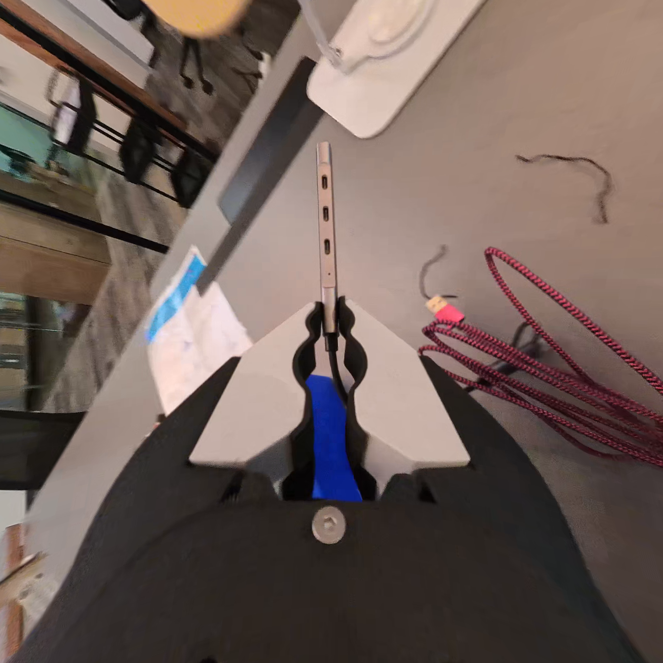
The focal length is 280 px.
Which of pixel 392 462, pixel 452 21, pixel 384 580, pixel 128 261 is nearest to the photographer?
pixel 384 580

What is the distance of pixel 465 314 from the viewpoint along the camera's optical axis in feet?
0.79

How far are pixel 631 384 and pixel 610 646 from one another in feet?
0.68

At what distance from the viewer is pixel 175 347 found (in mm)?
513

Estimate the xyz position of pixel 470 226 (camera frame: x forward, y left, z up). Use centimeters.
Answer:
(24.7, -12.4, 9.4)

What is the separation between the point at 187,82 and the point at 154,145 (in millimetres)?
1118

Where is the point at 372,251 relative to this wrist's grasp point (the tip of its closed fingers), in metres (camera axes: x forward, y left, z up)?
(0.150, -0.045, 0.072)

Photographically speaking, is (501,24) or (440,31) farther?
(440,31)

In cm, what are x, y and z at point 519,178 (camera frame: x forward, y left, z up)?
(22.9, -15.5, 12.6)

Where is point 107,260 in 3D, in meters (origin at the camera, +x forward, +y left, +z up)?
(2.759, 2.218, 0.707)

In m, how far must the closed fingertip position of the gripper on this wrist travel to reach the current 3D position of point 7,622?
1.64

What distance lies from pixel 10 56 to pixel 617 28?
13.685ft

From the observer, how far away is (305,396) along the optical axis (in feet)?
0.26

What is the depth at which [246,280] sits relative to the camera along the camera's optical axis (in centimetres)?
42.1

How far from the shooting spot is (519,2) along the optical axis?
0.24 meters

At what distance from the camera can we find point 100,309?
2.85 meters

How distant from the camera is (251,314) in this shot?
406mm

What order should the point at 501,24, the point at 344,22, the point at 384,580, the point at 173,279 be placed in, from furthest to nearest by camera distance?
the point at 173,279 > the point at 344,22 > the point at 501,24 > the point at 384,580

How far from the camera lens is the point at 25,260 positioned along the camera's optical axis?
7.717 feet

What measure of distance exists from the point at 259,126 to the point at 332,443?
0.49 metres

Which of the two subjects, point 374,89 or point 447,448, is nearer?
point 447,448

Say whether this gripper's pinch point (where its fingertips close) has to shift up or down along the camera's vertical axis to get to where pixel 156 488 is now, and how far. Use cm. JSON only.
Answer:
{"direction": "down", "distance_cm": 4.8}

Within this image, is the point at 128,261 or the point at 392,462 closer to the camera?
the point at 392,462

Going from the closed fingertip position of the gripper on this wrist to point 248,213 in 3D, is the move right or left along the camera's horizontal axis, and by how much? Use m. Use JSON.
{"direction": "left", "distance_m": 0.130}

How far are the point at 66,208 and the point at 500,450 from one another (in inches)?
164.60

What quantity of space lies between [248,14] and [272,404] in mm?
2829

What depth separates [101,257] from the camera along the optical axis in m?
2.73
